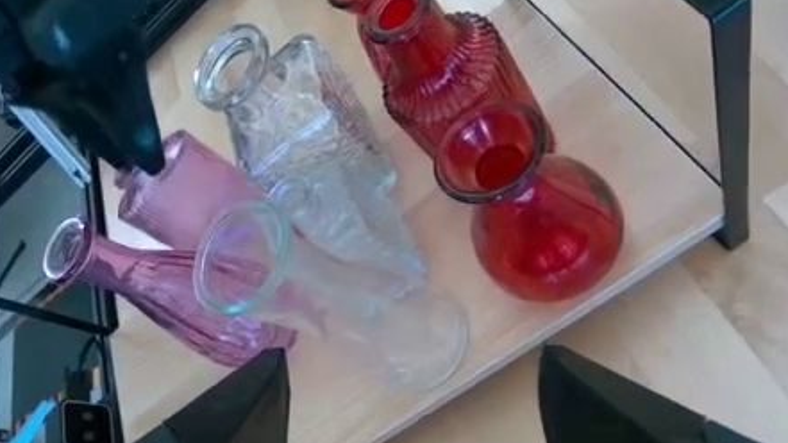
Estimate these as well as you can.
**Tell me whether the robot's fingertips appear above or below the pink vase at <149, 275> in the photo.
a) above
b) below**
b

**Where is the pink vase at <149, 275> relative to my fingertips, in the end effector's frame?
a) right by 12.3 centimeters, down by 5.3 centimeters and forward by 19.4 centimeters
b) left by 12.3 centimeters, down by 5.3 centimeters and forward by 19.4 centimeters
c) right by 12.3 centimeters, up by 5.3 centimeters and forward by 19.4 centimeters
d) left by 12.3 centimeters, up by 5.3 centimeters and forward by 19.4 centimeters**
b

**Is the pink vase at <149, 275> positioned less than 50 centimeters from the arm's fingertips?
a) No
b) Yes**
b

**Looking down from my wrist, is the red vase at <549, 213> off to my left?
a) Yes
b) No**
b

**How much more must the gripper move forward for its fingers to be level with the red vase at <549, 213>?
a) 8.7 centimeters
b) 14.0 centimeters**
b

